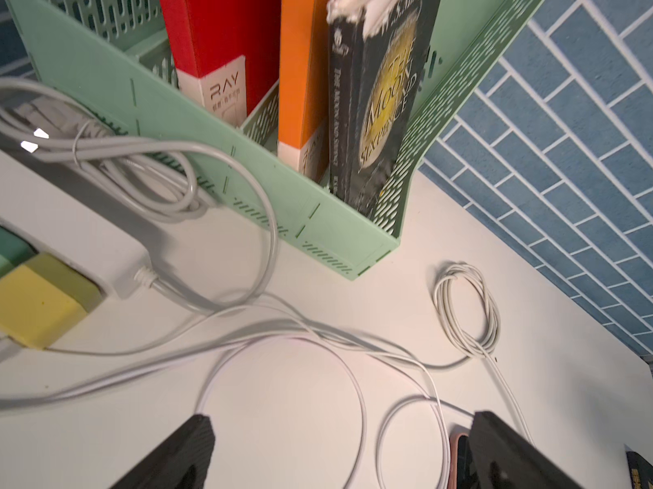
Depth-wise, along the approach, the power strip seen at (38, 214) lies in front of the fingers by 9.8 centimetres.
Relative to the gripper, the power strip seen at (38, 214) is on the left.
